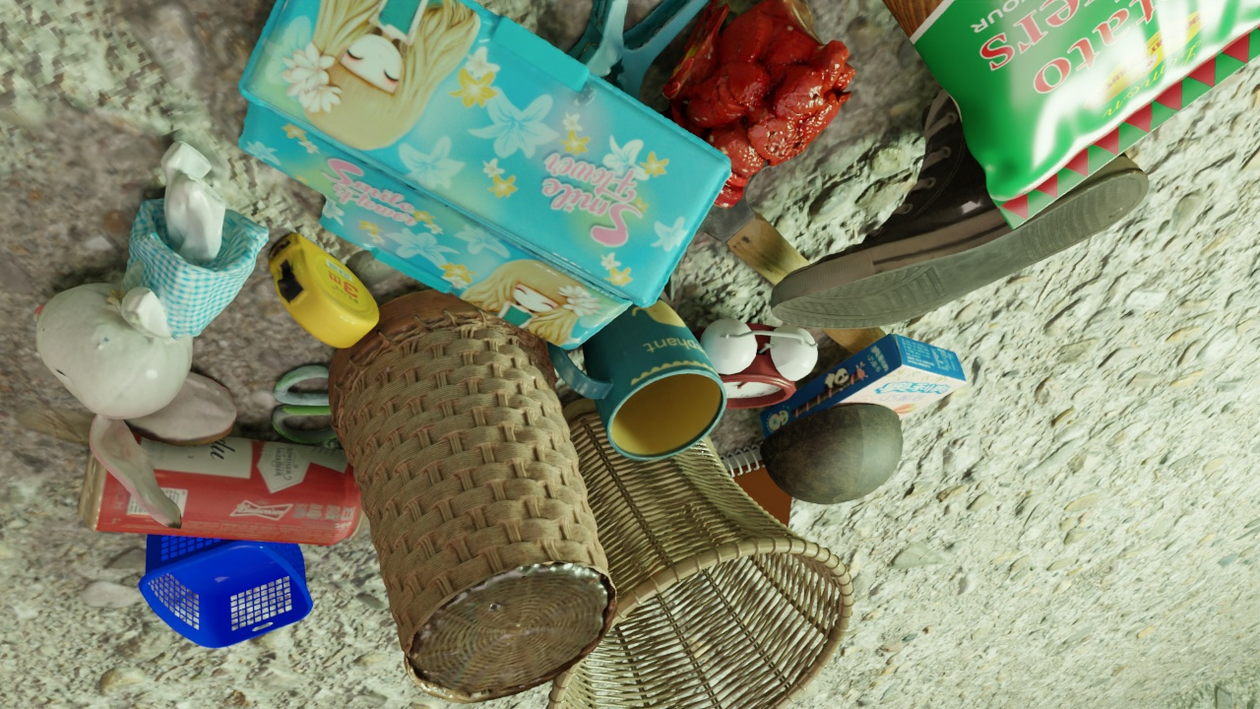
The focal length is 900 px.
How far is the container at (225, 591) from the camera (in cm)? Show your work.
Endpoints: (138, 587), (311, 598)
Physical span ≈ 12.7 cm
Span in the image = √((311 - 138)² + (598 - 587)²) = 173 px
Depth = focal length × physical span / span in the image = 900 × 12.7 / 173 = 66.1 cm
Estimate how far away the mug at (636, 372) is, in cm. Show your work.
Endpoints: (609, 323), (685, 450)
Physical span ≈ 10.1 cm
Span in the image = √((685 - 609)² + (450 - 323)²) = 148 px
Depth = focal length × physical span / span in the image = 900 × 10.1 / 148 = 61.4 cm
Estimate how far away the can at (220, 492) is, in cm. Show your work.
Endpoints: (85, 479), (360, 496)
Physical span ≈ 18.1 cm
Span in the image = √((360 - 85)² + (496 - 479)²) = 276 px
Depth = focal length × physical span / span in the image = 900 × 18.1 / 276 = 59.0 cm
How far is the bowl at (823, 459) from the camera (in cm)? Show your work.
Endpoints: (766, 471), (901, 429)
Physical span ≈ 11.9 cm
Span in the image = √((901 - 766)² + (471 - 429)²) = 141 px
Depth = focal length × physical span / span in the image = 900 × 11.9 / 141 = 76.0 cm
